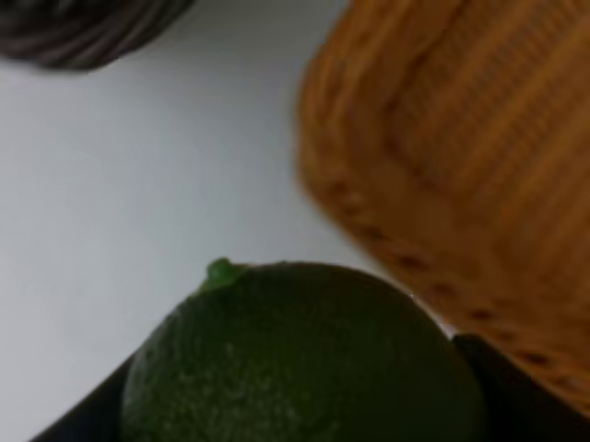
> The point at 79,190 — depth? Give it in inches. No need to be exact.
9
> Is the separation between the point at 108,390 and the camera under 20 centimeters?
Yep.
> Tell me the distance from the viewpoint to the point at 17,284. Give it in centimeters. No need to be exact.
22
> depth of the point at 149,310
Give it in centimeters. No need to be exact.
22
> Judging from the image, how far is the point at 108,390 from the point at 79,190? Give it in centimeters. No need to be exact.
14
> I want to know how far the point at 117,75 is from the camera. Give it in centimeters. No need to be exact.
22
